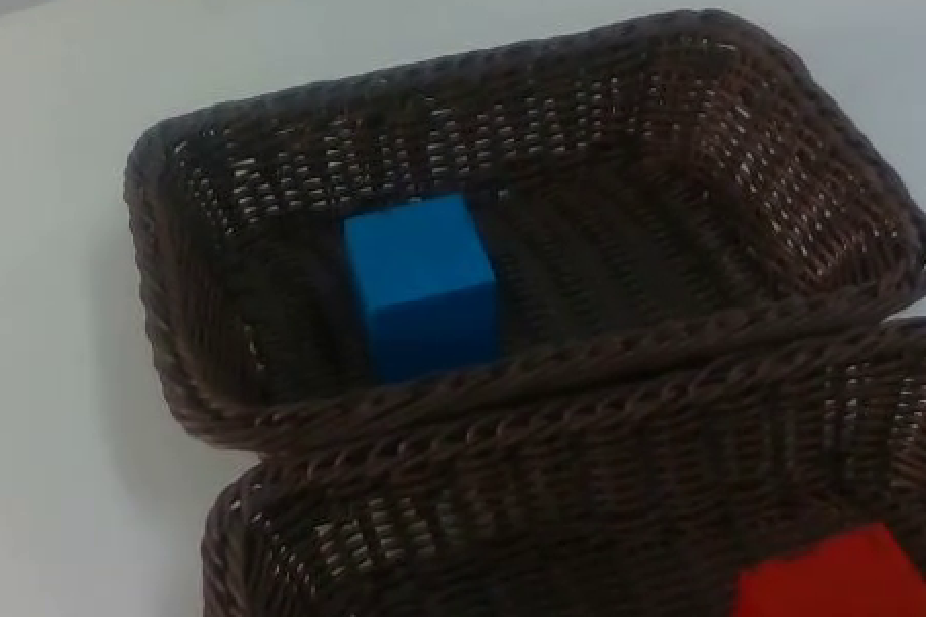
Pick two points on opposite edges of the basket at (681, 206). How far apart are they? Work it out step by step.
Physical span: about 29.3 cm
Edges: (146, 305), (865, 142)
Apparent span = sqrt((865 - 146)^2 + (305 - 142)^2) = 737 px
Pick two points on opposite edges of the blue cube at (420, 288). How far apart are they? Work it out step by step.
Physical span: about 5.1 cm
Edges: (360, 302), (492, 272)
Apparent span = sqrt((492 - 360)^2 + (302 - 272)^2) = 135 px
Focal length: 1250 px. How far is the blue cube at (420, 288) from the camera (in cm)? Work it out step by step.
Distance from the camera = focal length * physical span / apparent span = 1250 * 5.1 / 135 = 47.2 cm
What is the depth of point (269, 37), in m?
0.705
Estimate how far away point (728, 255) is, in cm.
54.5
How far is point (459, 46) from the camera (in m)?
0.685
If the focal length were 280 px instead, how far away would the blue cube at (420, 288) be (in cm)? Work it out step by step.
Distance from the camera = focal length * physical span / apparent span = 280 * 5.1 / 135 = 10.6 cm
